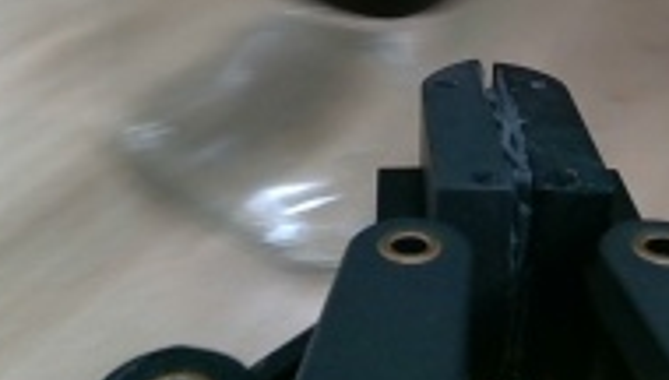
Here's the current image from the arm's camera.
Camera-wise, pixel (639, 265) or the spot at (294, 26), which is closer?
pixel (639, 265)
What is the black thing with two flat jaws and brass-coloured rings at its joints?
It is your gripper.
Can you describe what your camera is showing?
Your black gripper, with its jaws together, is over a pale wood-like surface where a blurry, clear, shiny object lies, and part of something dark shows at the top edge.
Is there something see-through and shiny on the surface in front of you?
Yes, a clear, shiny object is lying on the surface.
